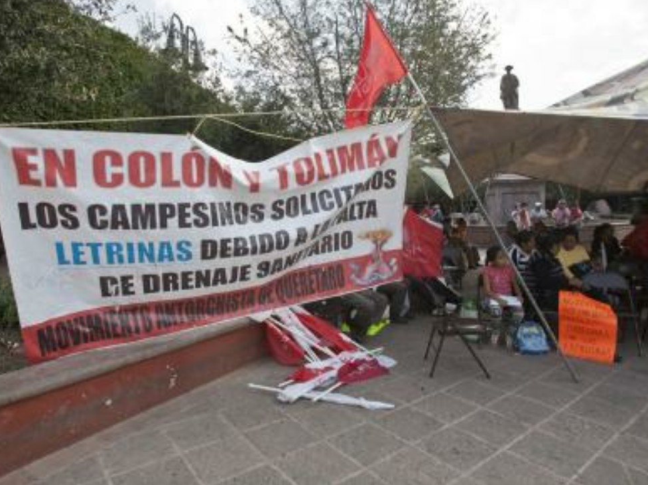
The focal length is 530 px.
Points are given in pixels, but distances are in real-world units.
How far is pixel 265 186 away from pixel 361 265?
112cm

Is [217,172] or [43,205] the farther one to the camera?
[217,172]

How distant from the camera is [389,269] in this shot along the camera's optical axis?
15.0ft

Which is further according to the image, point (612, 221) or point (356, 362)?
point (612, 221)

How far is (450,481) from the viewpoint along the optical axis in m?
3.03

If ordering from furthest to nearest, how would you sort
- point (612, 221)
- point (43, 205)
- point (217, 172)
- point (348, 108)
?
point (612, 221) > point (348, 108) > point (217, 172) > point (43, 205)

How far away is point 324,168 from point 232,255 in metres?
1.00

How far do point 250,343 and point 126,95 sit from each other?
1108 cm

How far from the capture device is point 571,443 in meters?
3.46

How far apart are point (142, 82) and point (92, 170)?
36.1ft

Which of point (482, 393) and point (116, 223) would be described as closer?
point (116, 223)

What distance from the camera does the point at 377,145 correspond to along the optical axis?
4283mm

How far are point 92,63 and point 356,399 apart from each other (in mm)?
6395

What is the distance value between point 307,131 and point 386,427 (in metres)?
10.1

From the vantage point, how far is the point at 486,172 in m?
7.82

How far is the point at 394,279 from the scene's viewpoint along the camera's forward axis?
4.63 m

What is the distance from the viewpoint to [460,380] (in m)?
4.65

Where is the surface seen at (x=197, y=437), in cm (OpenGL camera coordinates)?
(-86, -133, -362)

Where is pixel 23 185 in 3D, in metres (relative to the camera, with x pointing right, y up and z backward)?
(-1.69, 0.32, -3.01)

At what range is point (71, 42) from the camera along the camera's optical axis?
649 centimetres

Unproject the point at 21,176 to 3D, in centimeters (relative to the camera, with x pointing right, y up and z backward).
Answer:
(-169, 37, -300)

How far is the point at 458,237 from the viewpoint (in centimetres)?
851

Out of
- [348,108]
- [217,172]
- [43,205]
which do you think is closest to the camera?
[43,205]
